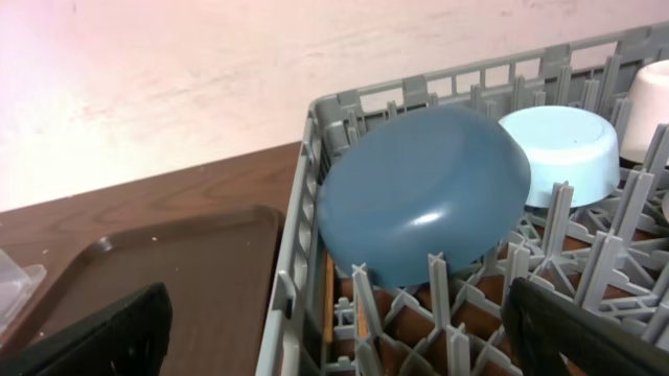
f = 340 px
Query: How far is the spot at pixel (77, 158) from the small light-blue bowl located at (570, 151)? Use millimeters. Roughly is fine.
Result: About 743 mm.
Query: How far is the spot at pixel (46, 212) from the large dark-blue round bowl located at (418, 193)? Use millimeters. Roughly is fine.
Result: About 713 mm.
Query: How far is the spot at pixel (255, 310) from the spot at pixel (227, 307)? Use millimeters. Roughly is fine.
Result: About 34 mm.
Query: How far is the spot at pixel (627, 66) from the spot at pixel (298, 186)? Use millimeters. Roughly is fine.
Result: About 471 mm.
